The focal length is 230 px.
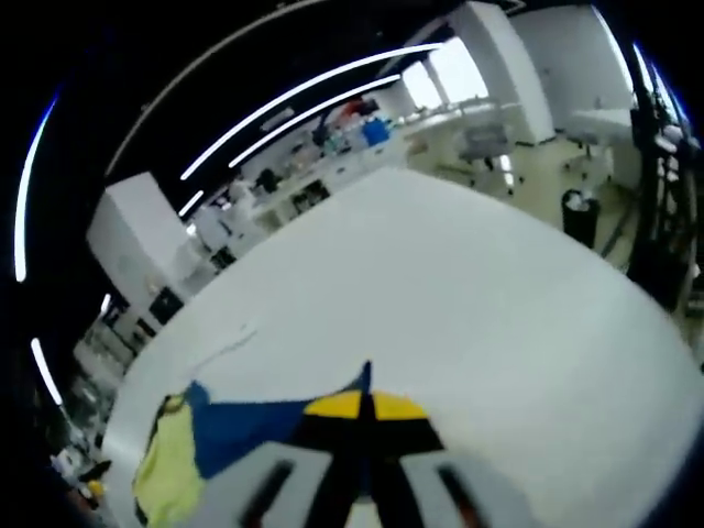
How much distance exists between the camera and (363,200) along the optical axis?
0.629 m

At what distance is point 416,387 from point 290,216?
4114 mm

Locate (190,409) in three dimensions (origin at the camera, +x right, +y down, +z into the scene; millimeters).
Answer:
(-302, 224, 278)

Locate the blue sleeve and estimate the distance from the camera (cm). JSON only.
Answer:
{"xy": [248, 424], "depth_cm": 21.3}

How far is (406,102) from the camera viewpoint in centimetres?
510.0

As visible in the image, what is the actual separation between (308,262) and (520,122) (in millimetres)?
3489

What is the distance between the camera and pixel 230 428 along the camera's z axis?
0.218 metres

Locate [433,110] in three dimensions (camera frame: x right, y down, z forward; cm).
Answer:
(150.2, -359.9, 364.7)

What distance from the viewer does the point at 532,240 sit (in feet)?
0.723

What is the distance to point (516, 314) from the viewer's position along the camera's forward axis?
174 millimetres

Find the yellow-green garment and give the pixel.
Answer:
(165, 484)

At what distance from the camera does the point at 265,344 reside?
32.8cm

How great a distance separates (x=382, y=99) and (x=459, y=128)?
4.679 metres

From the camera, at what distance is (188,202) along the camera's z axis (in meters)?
4.545

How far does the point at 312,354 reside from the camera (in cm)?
26.5

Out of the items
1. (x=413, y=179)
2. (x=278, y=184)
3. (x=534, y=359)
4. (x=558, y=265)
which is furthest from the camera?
(x=278, y=184)

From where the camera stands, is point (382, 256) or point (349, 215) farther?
point (349, 215)

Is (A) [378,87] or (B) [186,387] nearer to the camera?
(B) [186,387]

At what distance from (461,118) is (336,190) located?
161.7cm
